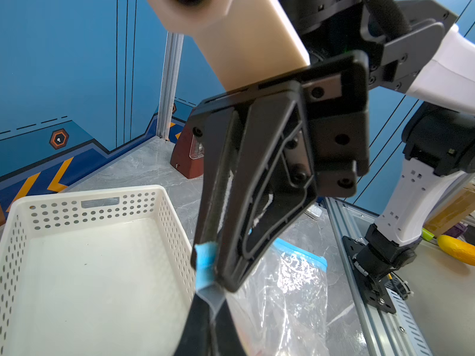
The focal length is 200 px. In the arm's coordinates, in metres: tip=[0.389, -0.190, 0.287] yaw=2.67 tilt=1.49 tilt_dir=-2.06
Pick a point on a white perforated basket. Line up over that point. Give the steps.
White perforated basket: at (85, 203)
Where the gripper would land: (210, 287)
Error right in the image ≈ -0.206 m
Error up in the image ≈ 0.264 m
Image right, in the arm's axes = (cos(yaw), sin(yaw)) = (cos(2.67), sin(2.67)) = (-0.891, 0.454)
Image up, in the arm's axes = (-sin(yaw), cos(yaw)) = (-0.454, -0.891)
Move = error right × image right + error up × image up = -0.206 × (-0.891, 0.454) + 0.264 × (-0.454, -0.891) = (0.064, -0.329) m
New position = tip + move = (0.389, -0.190) + (0.064, -0.329) = (0.453, -0.519) m
Length of the move = √(0.064² + (-0.329)²) = 0.335 m
Lined up already (within 0.02 m)? 0.335 ≥ 0.02, so no
